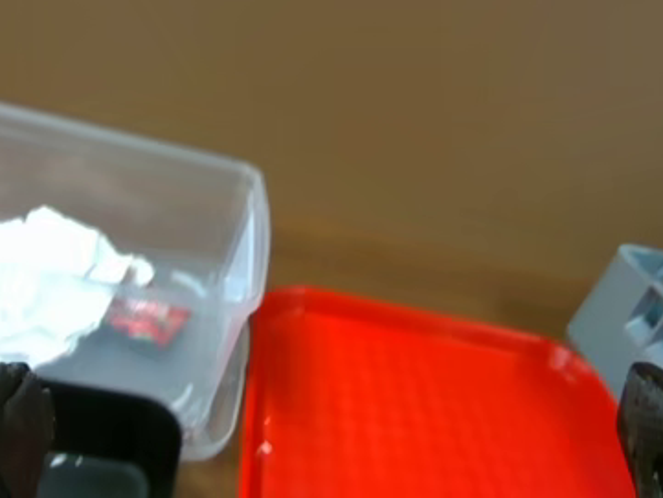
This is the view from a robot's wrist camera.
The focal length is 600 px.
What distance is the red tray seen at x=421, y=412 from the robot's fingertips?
Close to 35.4cm.
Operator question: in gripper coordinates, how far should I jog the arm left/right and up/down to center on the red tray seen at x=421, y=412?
Move the gripper 6.0cm right and 25.7cm down.
